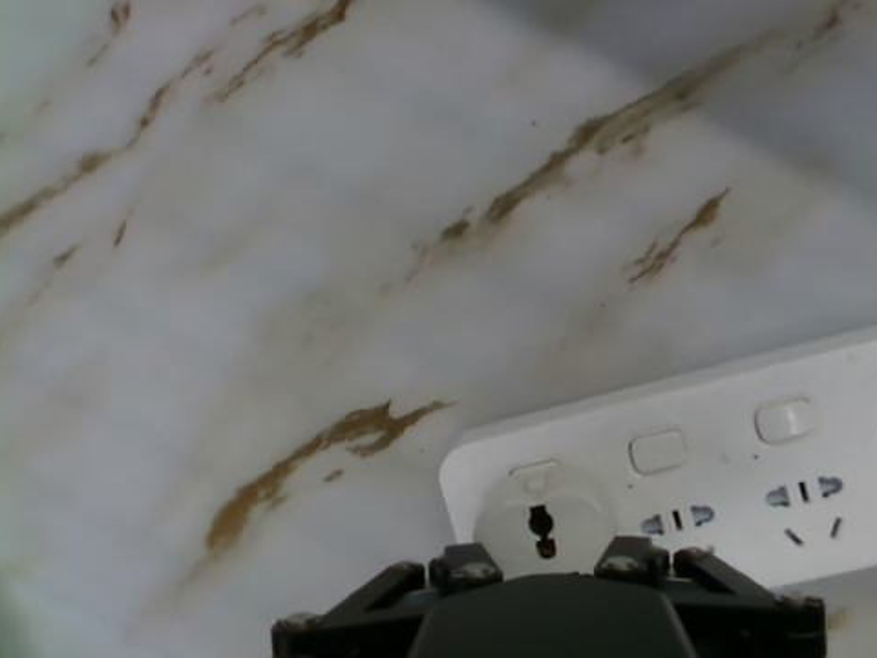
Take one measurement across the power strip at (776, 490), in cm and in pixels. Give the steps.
Physical size ≈ 7.6 cm
Endpoints: (745, 360), (798, 581)
Size in the image = √((798 - 745)² + (581 - 360)²) = 227 px
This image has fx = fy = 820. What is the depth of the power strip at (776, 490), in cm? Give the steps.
Depth = focal length · physical size / size in the image = 820 · 7.6 / 227 = 27.5 cm
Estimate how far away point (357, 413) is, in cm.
31.1
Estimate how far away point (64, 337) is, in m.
0.317
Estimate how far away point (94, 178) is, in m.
0.307
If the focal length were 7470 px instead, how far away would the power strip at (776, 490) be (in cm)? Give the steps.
Depth = focal length · physical size / size in the image = 7470 · 7.6 / 227 = 250.1 cm
